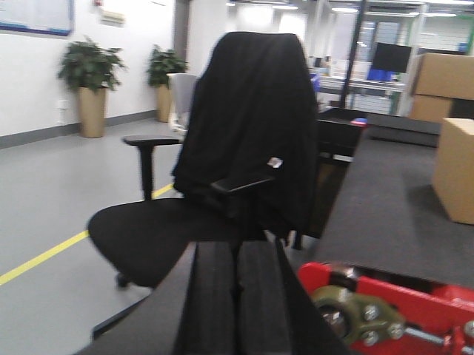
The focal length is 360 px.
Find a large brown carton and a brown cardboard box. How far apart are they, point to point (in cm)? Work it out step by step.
Large brown carton: pixel (432, 109), depth ~ 112.6 cm
Brown cardboard box: pixel (445, 74), depth ~ 109.5 cm
Gap in the image plane ~ 10.2 cm
Depth gap = 112.6 - 109.5 = 3.1 cm
Straight-line distance = sqrt(gap in the image plane**2 + depth gap**2) = sqrt(10.2**2 + 3.1**2) = 10.7 cm
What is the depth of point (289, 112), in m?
1.239
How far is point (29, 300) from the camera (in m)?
1.466
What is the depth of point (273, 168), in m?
1.277
